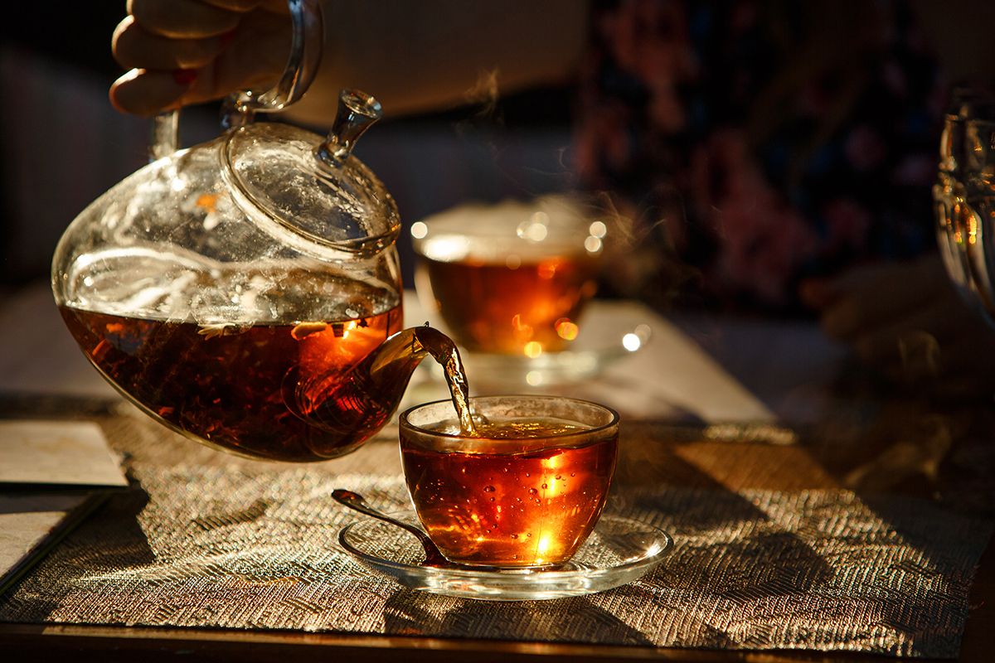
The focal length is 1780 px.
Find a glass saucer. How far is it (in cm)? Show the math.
Position in the image: (574, 578)
Edge pixels: (344, 548), (661, 559)
Apparent span = √((661 - 344)² + (559 - 548)²) = 317 px
Physical span ≈ 12.9 cm
Distance from the camera = focal length × physical span / apparent span = 1780 × 12.9 / 317 = 72.4 cm
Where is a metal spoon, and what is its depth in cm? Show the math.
Position in the image: (373, 513)
Edge pixels: (335, 489), (454, 566)
Apparent span = √((454 - 335)² + (566 - 489)²) = 142 px
Physical span ≈ 6.2 cm
Distance from the camera = focal length × physical span / apparent span = 1780 × 6.2 / 142 = 77.7 cm
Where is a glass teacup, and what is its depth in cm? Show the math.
Position in the image: (509, 477)
Edge pixels: (408, 485), (613, 469)
Apparent span = √((613 - 408)² + (485 - 469)²) = 206 px
Physical span ≈ 8.5 cm
Distance from the camera = focal length × physical span / apparent span = 1780 × 8.5 / 206 = 73.4 cm
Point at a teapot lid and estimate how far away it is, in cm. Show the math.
Position in the image: (313, 181)
Edge pixels: (228, 137), (399, 223)
Apparent span = √((399 - 228)² + (223 - 137)²) = 191 px
Physical span ≈ 8.4 cm
Distance from the camera = focal length × physical span / apparent span = 1780 × 8.4 / 191 = 78.3 cm
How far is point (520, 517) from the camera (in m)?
0.728
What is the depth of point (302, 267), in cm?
77.3
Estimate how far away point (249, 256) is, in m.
0.770
